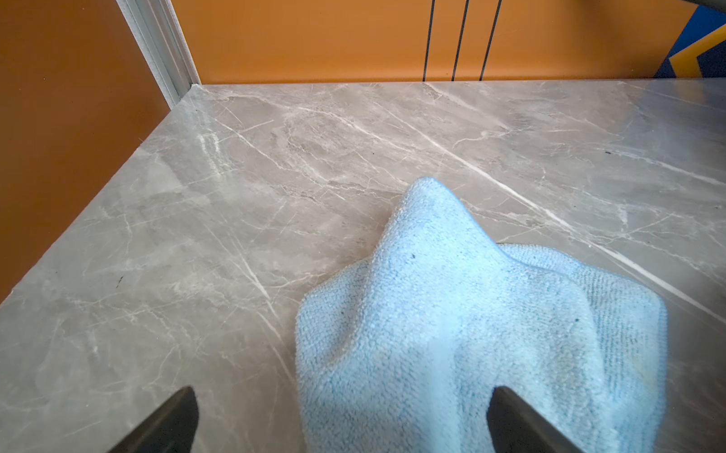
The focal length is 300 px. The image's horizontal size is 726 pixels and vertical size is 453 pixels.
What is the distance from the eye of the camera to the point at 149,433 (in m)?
0.068

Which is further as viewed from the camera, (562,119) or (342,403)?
(562,119)

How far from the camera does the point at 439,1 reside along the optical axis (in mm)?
355

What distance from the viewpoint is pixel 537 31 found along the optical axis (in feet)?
1.219

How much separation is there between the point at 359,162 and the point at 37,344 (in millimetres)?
255

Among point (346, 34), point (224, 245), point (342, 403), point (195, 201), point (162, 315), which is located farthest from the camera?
point (346, 34)

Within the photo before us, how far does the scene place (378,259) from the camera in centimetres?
15.7

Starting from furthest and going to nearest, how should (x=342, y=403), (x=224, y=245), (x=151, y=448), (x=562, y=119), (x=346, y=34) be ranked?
(x=346, y=34) > (x=562, y=119) > (x=224, y=245) > (x=342, y=403) > (x=151, y=448)

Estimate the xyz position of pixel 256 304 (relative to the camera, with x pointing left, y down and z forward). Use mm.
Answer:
(69, 47, 189)

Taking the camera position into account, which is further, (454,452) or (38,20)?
(38,20)

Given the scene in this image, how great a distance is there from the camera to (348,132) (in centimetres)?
31.0

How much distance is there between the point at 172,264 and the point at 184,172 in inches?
4.09

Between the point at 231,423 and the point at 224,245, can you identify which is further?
the point at 224,245

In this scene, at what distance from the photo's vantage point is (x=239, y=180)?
26.7cm

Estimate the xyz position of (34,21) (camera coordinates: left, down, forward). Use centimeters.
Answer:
(28.8, -16.8, 25.0)

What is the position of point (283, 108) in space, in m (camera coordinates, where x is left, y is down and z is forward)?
(0.093, -0.127, 0.347)

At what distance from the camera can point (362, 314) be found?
0.142 meters

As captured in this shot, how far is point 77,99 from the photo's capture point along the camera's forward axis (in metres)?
0.289

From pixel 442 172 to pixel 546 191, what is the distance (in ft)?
0.262

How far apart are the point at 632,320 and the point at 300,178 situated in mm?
239

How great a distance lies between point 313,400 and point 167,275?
0.143 meters

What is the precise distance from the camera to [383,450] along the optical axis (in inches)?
4.63

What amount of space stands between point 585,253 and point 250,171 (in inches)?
10.54
